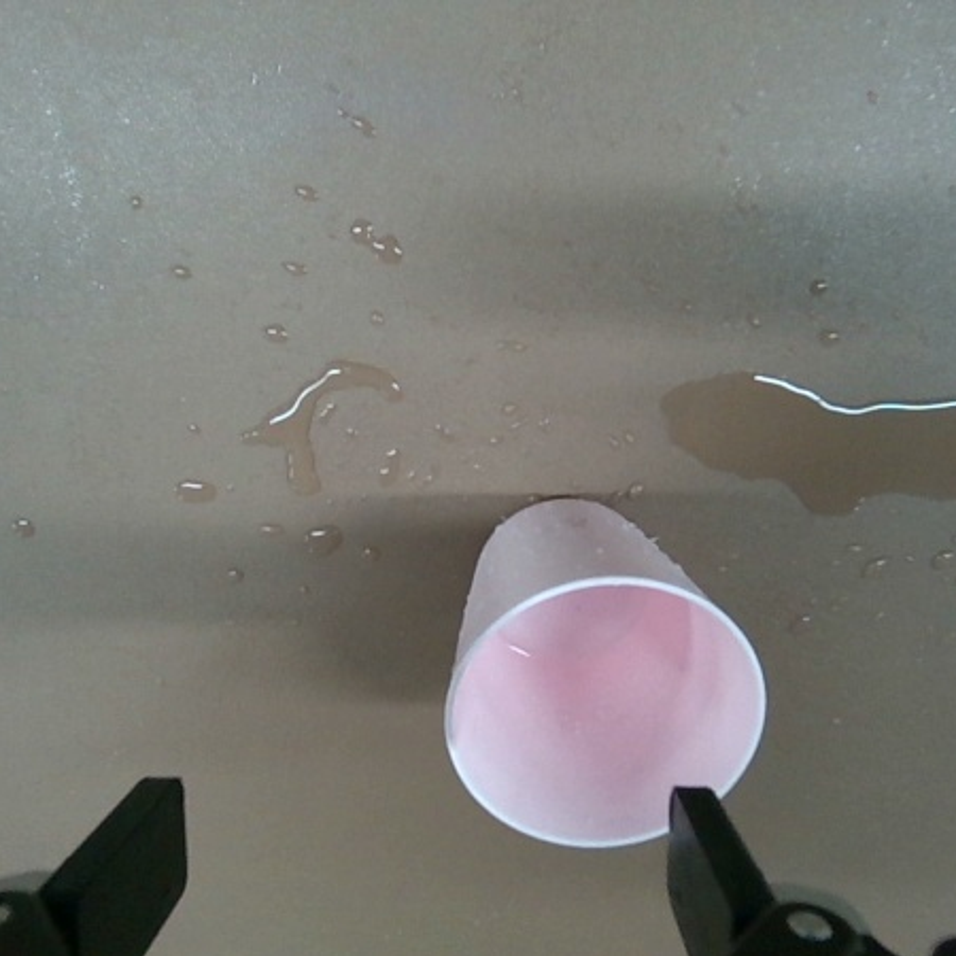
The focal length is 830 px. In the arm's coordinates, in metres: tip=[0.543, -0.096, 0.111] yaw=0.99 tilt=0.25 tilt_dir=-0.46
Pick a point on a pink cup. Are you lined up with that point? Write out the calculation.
Pink cup: at (566, 617)
Going straight down, the gripper lands at: (438, 585)
Offset right in the picture ≈ 0.042 m
Offset up in the picture ≈ -0.012 m
Picture right, in the arm's axes = (cos(yaw), sin(yaw)) = (cos(0.99), sin(0.99)) = (0.549, 0.836)
Picture up, in the arm's axes = (-sin(yaw), cos(yaw)) = (-0.836, 0.549)
Move = offset right × picture right + offset up × picture up = 0.042 × (0.549, 0.836) + (-0.012) × (-0.836, 0.549) = (0.033, 0.029) m
Target = tip + move = (0.543, -0.096) + (0.033, 0.029) = (0.576, -0.067) m
Distance to move = √(0.033² + 0.029²) = 0.044 m
Lined up (within 0.02 m)? 0.044 ≥ 0.02, so no
